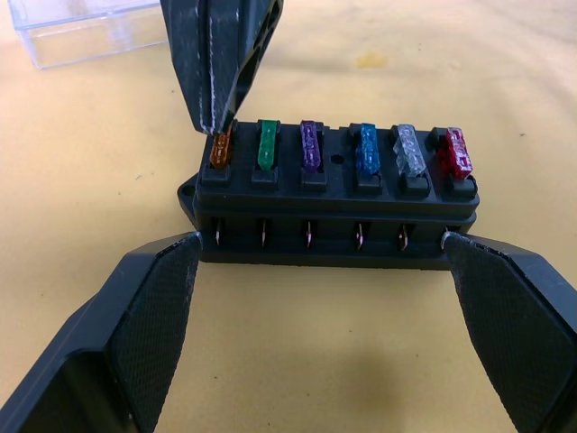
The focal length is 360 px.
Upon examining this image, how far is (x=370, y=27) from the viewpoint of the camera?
0.237 m

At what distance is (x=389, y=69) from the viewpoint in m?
0.205

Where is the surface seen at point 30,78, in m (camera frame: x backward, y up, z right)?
(-0.192, 0.074, -0.140)

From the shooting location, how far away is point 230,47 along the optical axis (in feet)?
0.297

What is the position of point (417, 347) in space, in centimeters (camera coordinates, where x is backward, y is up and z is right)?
(-11.1, -4.2, 4.1)

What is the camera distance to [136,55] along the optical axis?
0.672 ft

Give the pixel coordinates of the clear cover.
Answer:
(80,28)

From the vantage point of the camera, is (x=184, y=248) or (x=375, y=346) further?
(x=375, y=346)

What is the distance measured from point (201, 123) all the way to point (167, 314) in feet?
0.190

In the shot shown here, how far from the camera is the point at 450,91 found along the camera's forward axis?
0.192 meters

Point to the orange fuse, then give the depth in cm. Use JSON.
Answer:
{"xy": [219, 150], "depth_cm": 11.6}

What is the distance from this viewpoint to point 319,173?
4.57 inches

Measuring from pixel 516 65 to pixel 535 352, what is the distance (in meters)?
0.207

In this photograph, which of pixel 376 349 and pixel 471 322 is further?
pixel 376 349

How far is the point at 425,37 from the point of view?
230 millimetres

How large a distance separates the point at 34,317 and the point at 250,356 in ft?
0.233

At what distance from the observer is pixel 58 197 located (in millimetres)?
143

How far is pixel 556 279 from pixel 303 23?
0.225 m

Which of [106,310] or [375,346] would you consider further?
[375,346]
